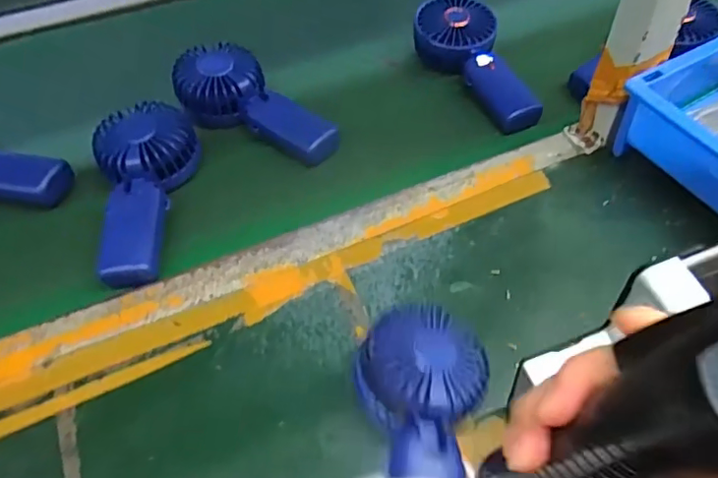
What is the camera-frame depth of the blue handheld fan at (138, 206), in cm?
48.9
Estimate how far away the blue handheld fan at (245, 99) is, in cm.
54.6
